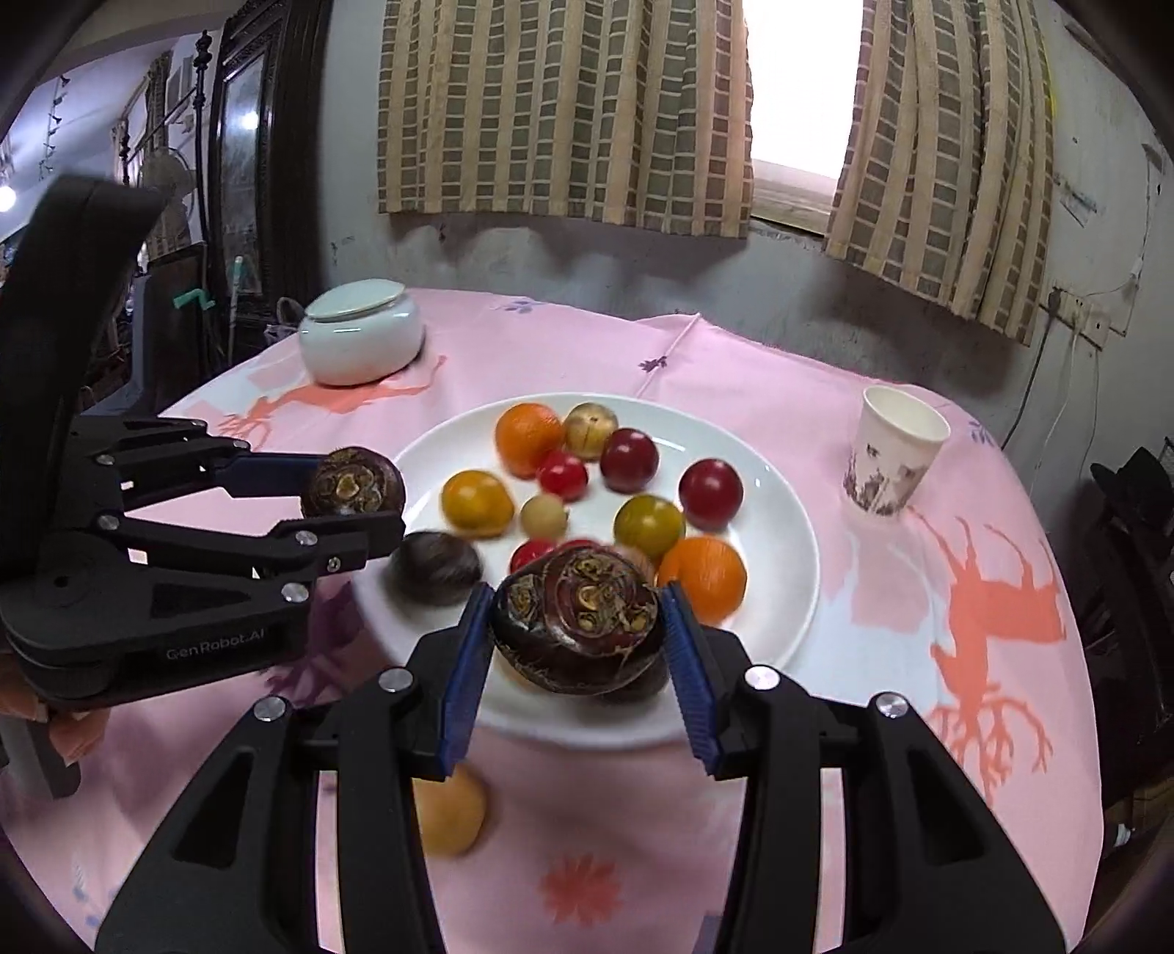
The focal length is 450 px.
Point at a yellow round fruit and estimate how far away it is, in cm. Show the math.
Pixel: (475, 501)
Edge pixels: (440, 504), (513, 504)
Apparent size = 513 - 440 = 73 px
Physical size ≈ 4.1 cm
Depth = focal length × physical size / apparent size = 450 × 4.1 / 73 = 25.3 cm
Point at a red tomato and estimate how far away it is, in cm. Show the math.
Pixel: (560, 475)
Edge pixels: (541, 463), (586, 487)
Apparent size = √((586 - 541)² + (487 - 463)²) = 51 px
Physical size ≈ 3.1 cm
Depth = focal length × physical size / apparent size = 450 × 3.1 / 51 = 27.4 cm
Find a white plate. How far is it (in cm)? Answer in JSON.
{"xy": [772, 534], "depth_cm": 25.2}
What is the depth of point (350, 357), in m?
0.382
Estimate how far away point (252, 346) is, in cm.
118.8
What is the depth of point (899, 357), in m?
0.759
